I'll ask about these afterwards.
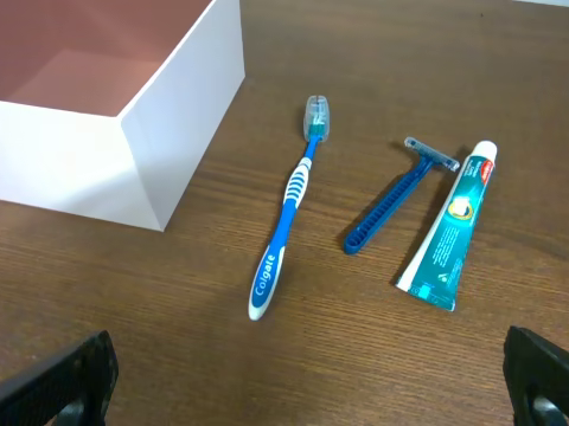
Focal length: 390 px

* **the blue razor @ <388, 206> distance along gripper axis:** 6.9 in
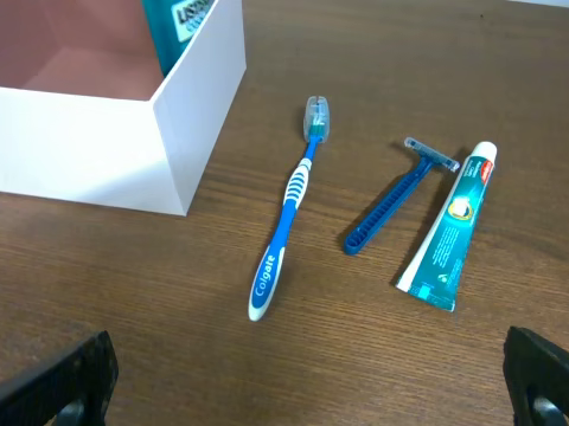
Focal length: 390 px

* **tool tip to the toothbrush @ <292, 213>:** 6.6 in
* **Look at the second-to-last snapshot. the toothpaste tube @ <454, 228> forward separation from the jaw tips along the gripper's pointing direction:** 5.9 in
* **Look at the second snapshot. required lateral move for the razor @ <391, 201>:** Right
